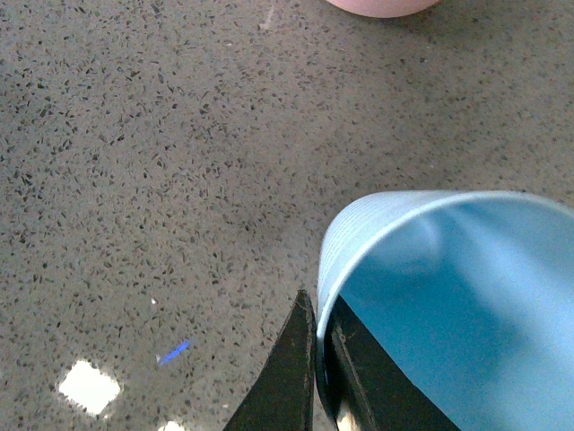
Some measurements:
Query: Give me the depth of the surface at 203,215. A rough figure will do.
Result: ~0.16 m
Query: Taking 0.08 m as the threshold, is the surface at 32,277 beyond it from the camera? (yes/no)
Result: yes
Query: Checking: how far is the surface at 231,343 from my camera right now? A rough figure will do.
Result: ~0.16 m
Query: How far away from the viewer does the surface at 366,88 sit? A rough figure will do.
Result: ~0.17 m
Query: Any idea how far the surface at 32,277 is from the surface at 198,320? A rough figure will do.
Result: ~0.07 m
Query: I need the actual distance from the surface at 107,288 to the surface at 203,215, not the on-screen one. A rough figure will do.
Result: ~0.05 m
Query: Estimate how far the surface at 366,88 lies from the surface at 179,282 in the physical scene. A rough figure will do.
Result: ~0.13 m
